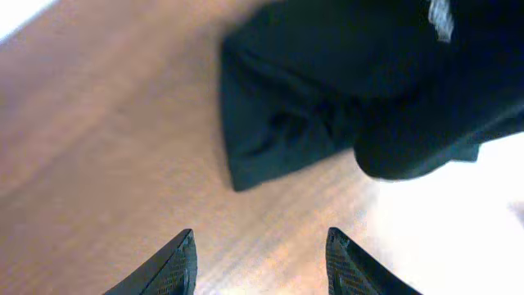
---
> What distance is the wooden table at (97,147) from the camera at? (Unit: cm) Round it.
33 centimetres
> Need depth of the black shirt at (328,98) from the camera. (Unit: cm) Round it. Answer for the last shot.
35 centimetres
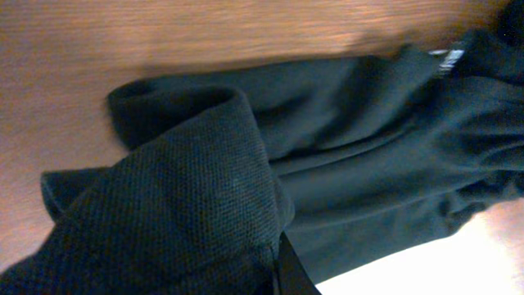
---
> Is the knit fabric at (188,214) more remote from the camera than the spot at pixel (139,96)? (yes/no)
No
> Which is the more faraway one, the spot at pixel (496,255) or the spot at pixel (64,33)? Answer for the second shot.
The spot at pixel (496,255)
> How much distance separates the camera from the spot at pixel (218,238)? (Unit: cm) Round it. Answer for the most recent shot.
7 centimetres
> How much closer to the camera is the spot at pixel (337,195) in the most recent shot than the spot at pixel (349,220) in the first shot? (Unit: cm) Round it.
13 centimetres
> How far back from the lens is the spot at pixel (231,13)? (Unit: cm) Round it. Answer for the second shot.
20 centimetres
